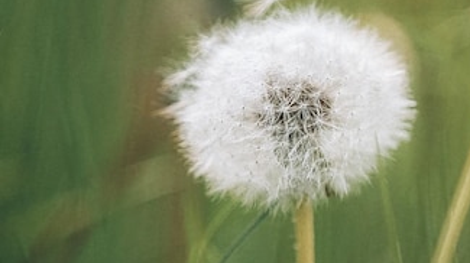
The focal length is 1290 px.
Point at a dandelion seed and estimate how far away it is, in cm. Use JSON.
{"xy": [291, 106], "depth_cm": 22.2}
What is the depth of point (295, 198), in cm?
21.1
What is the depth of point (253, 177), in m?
0.216
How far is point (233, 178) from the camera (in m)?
0.219
